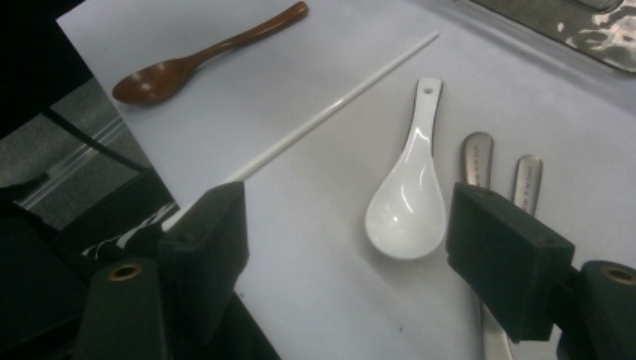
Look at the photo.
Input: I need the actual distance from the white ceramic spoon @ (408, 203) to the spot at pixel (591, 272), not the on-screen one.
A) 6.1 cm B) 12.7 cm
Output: B
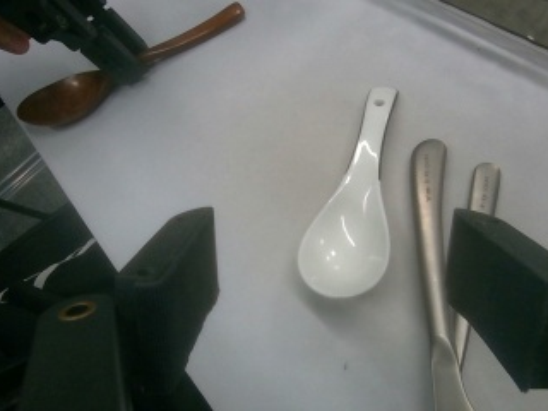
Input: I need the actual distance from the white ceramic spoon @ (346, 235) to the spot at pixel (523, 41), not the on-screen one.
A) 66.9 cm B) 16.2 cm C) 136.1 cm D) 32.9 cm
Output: B
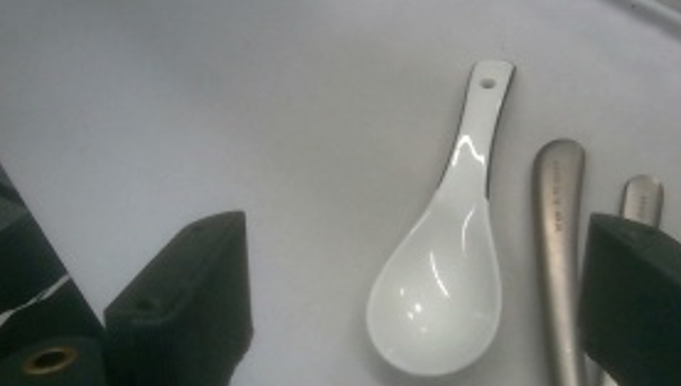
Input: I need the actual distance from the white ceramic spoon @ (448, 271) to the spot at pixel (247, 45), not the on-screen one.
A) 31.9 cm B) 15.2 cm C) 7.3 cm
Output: B
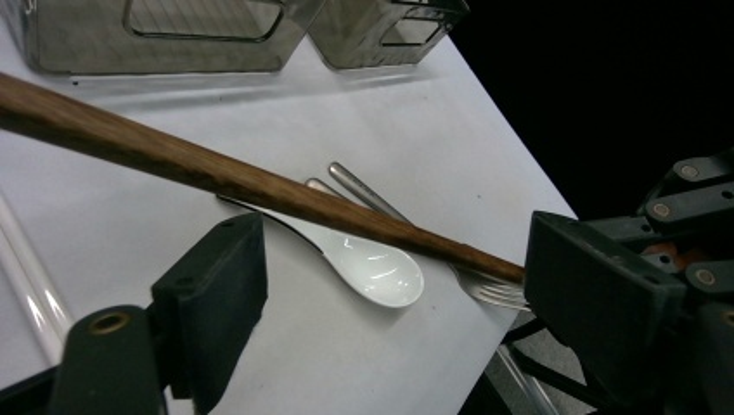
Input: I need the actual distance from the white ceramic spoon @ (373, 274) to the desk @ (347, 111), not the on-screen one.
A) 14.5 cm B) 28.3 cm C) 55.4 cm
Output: A
